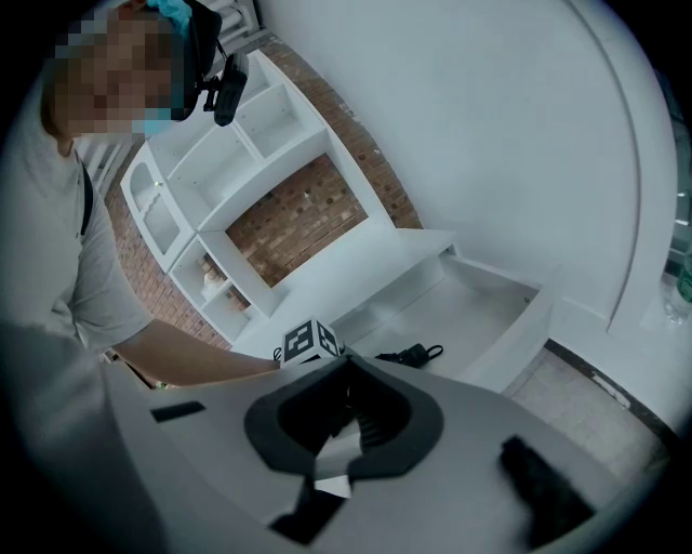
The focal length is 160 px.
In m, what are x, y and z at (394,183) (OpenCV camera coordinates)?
(0.287, -0.576, 0.939)

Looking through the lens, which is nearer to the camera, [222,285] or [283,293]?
[222,285]

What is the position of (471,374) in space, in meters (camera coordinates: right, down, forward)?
(0.203, 0.166, 0.207)

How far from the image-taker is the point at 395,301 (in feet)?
1.392

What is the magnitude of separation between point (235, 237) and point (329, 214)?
0.595m

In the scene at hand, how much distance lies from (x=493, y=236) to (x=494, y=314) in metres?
0.496

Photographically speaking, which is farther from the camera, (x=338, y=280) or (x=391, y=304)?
(x=338, y=280)

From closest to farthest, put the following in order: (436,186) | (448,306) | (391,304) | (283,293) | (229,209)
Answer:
(448,306) → (391,304) → (229,209) → (436,186) → (283,293)

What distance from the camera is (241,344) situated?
0.653m

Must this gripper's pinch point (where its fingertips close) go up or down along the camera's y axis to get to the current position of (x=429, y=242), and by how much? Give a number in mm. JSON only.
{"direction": "up", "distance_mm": 134}

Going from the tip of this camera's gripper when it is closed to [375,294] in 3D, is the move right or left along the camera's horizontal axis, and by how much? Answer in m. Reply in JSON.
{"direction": "right", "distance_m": 0.066}

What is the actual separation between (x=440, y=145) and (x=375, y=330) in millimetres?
728

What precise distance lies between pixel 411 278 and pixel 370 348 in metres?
0.211

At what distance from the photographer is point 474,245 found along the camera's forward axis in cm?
69.6

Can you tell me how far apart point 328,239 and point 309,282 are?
0.333 meters

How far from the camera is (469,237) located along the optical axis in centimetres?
69.7

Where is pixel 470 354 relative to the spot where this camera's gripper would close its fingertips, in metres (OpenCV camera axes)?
(0.224, 0.089, 0.128)

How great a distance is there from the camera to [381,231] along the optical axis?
756 millimetres

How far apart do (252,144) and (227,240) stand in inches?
19.64

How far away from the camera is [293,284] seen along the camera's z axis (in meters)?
0.901

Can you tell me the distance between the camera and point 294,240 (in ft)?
3.096

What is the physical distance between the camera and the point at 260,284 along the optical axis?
818mm

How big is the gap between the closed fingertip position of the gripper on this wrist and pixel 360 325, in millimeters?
332

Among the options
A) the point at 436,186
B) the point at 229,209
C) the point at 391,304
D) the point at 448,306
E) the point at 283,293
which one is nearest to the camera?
the point at 448,306

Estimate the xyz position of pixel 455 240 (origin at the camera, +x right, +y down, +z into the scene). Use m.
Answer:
(0.258, -0.081, 0.351)

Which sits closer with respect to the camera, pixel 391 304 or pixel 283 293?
pixel 391 304

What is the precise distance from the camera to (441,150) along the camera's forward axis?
0.514 m
